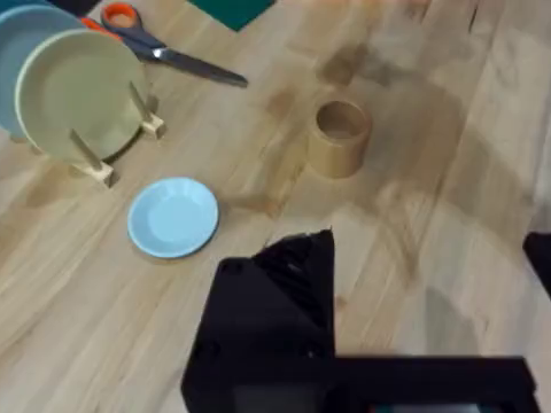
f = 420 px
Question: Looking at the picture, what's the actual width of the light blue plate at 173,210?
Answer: 3.1in

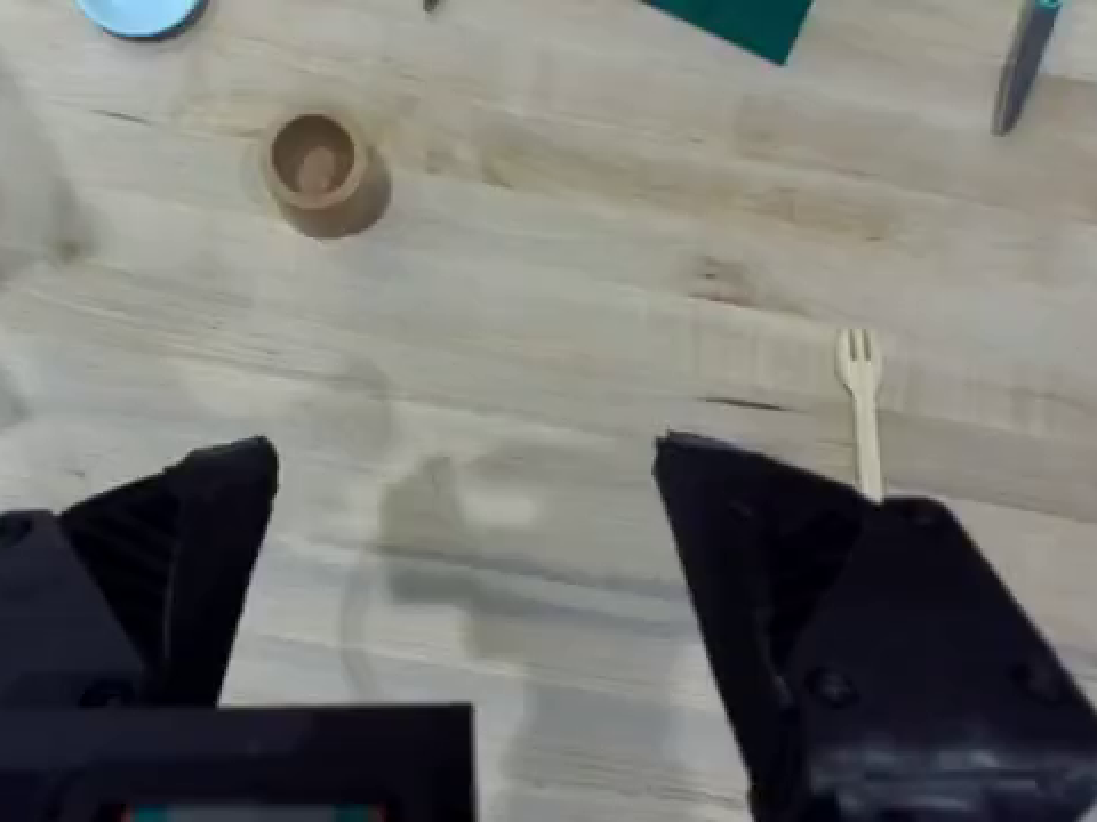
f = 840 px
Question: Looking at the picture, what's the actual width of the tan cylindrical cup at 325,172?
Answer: 2.2in

